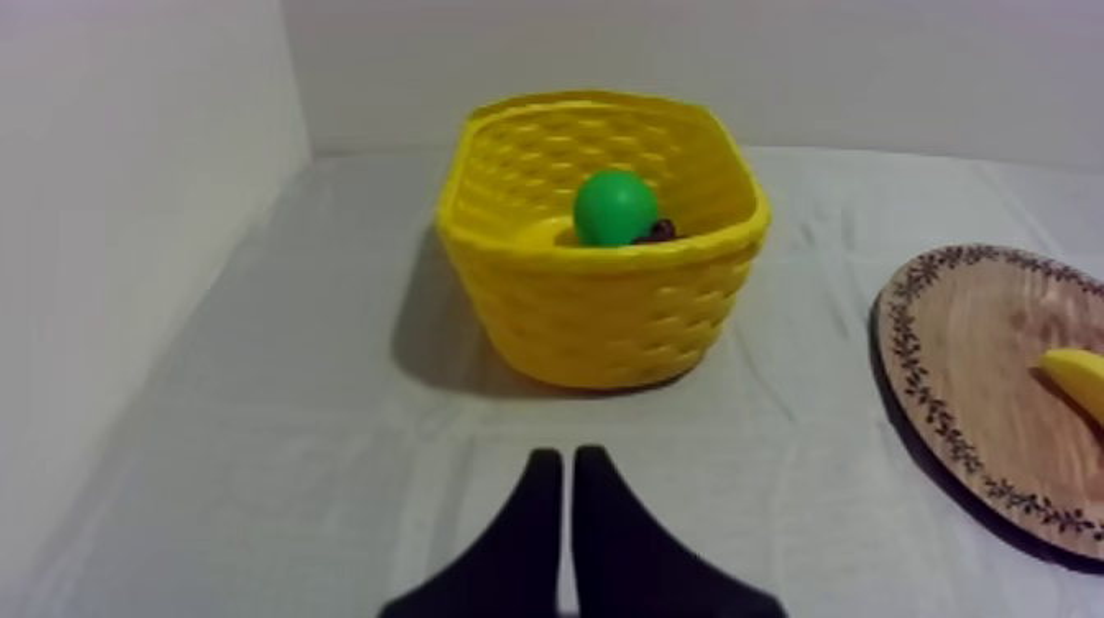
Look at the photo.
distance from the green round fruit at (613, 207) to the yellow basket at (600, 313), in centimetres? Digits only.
13.5
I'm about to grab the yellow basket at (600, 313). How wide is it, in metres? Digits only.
0.167
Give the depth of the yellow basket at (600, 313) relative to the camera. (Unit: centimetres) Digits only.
32.1
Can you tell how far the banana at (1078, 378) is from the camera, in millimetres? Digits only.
318
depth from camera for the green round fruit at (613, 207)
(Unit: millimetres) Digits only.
434
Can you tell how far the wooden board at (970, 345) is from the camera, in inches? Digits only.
14.8
